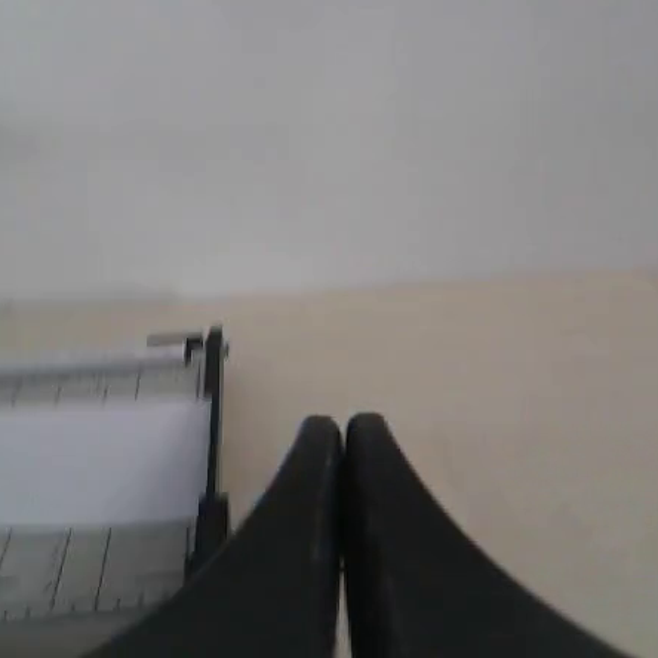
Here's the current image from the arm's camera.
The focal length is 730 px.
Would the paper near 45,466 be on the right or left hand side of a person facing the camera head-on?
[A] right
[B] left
A
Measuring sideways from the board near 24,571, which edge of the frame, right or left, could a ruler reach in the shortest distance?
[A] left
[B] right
A
